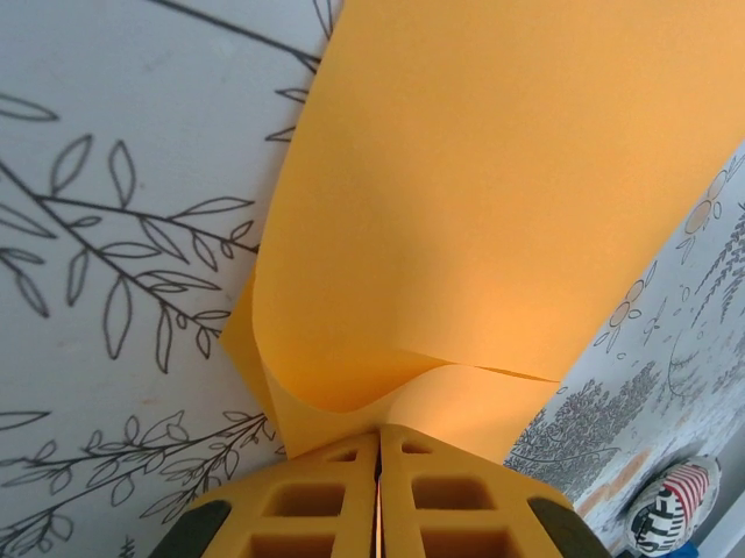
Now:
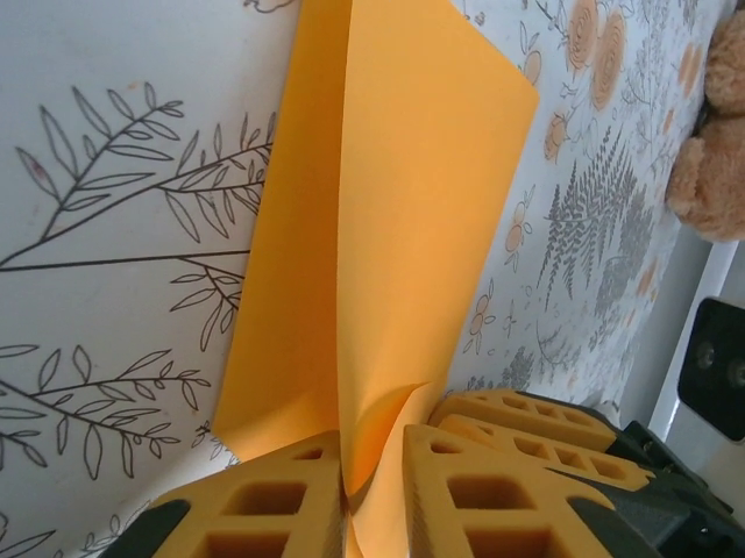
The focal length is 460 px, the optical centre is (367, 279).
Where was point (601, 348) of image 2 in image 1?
[723, 392]
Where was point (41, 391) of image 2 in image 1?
[53, 195]
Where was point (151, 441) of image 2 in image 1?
[200, 330]
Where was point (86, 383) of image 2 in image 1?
[124, 208]
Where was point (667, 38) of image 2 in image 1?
out of view
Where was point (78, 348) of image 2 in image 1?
[120, 145]
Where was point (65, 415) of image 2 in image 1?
[85, 248]
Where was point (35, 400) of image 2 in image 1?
[43, 207]
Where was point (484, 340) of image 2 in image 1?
[620, 338]
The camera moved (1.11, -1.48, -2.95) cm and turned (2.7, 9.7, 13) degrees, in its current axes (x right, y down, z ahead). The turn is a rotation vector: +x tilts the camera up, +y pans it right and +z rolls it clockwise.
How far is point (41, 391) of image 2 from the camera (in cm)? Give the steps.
Same point in image 1: (53, 195)
Lens distortion: small
Corrected for the turn = (53, 195) rotated by (-2.7, -9.7, -13) degrees = (-86, 299)
Parallax in x = -86 - 41 = -127 px
Pixels from centre = -86 - 367 = -453 px
Depth = (focal length * move right - pixels from centre * move ahead) / parallax = (460 * 1.11 - (-453) * (-2.95)) / (-127) = (510.6 - 1336.35) / (-127) = -825.75 / (-127) = 6.5 cm
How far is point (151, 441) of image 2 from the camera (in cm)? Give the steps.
Same point in image 1: (200, 330)
Lens distortion: small
Corrected for the turn = (200, 330) rotated by (-2.7, -9.7, -13) degrees = (124, 406)
Parallax in y = 406 - 441 = -35 px
Pixels from centre = 406 - 279 = 127 px
Depth = (focal length * move down - pixels from centre * move ahead) / parallax = (460 * (-1.48) - 127 * (-2.95)) / (-35) = (-680.8 - (-374.65)) / (-35) = -306.15 / (-35) = 8.7 cm
